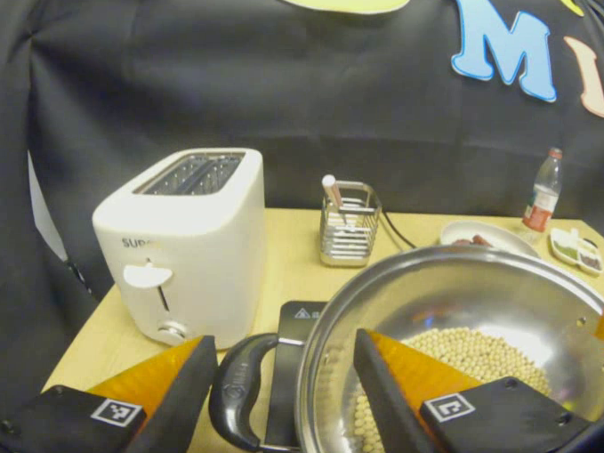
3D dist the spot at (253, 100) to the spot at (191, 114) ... 12 cm
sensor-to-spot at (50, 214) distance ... 51 cm
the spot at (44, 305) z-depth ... 37 cm
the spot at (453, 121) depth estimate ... 49 cm
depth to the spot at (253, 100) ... 45 cm
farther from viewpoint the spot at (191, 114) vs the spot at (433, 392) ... the spot at (191, 114)
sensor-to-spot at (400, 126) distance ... 50 cm
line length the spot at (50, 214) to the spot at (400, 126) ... 85 cm
